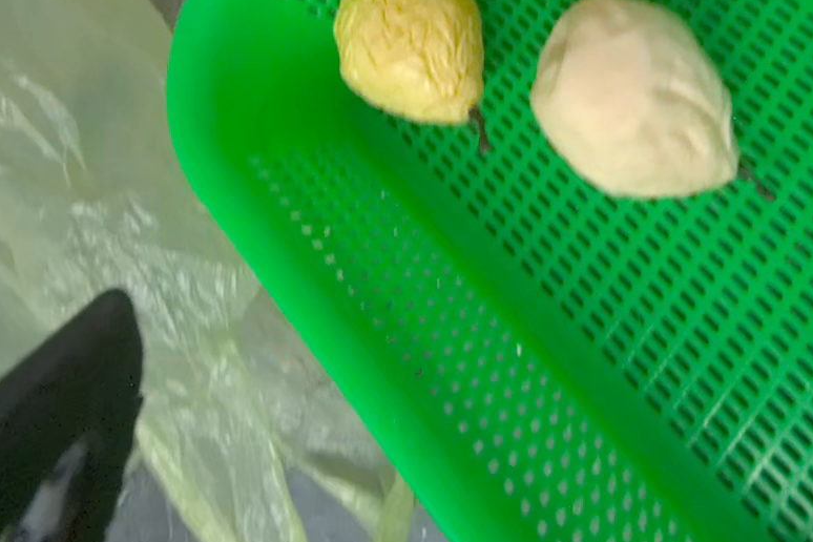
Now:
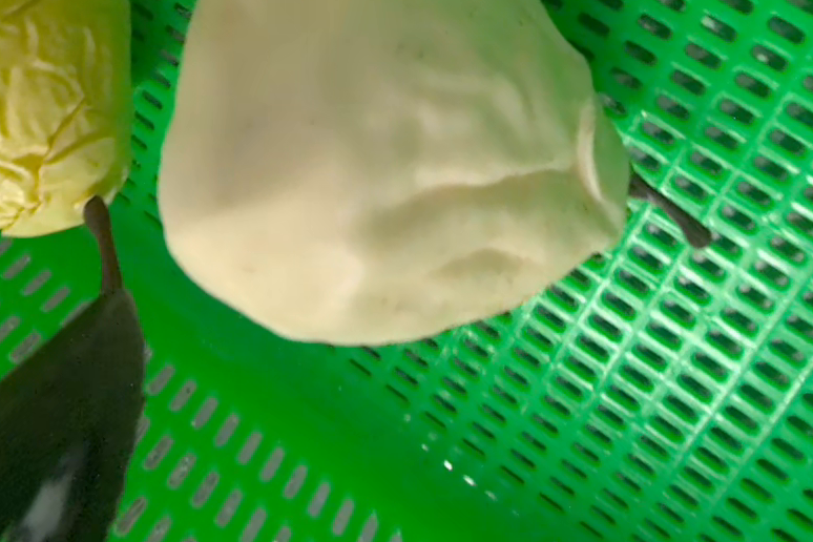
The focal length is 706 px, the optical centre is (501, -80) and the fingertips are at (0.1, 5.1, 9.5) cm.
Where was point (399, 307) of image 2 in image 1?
[647, 176]
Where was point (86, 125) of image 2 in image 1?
[478, 71]
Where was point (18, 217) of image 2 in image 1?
[443, 101]
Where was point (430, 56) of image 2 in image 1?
[674, 70]
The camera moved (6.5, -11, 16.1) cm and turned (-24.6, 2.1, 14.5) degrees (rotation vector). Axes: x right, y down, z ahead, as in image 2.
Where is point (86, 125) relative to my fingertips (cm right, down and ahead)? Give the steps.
Match in image 1: (478, 71)
Lens distortion: small
With the camera's turn undone = (478, 71) rotated by (24.6, -2.1, -14.5) degrees = (452, -229)
Disparity in x = 452 − 86 = 366 px
Pixels from centre = 452 − 501 = -49 px
Depth = (focal length × move right − pixels from centre × move ahead) ÷ disparity = (706 × 6.5 − (-49) × 16.1) ÷ 366 = (4589 − (-788.9)) ÷ 366 = 5377.9 ÷ 366 = 14.7 cm
Right of the camera ≈ -8.6 cm
Down from the camera ≈ 4.0 cm
Offset = (right, down, depth) − fingertips = (-8.6, 4.0, 14.7) − (0.1, 5.1, 9.5) = (-8.7, -1.1, 5.2) cm
Between the fingers? no
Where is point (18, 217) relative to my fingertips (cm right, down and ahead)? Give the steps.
Match in image 1: (443, 101)
Lens distortion: small
With the camera's turn undone = (443, 101) rotated by (24.6, -2.1, -14.5) degrees = (426, -192)
Disparity in y = -192 − 217 = -409 px
Pixels from centre = -192 − (-80) = -112 px
Depth = (focal length × move down − pixels from centre × move ahead) ÷ disparity = (706 × (-11) − (-112) × 16.1) ÷ (-409) = (-7766 − (-1803.2)) ÷ (-409) = -5962.8 ÷ (-409) = 14.6 cm
Right of the camera ≈ -10.0 cm
Down from the camera ≈ 5.7 cm
Offset = (right, down, depth) − fingertips = (-10.0, 5.7, 14.6) − (0.1, 5.1, 9.5) = (-10.1, 0.6, 5.1) cm
Between the fingers? no
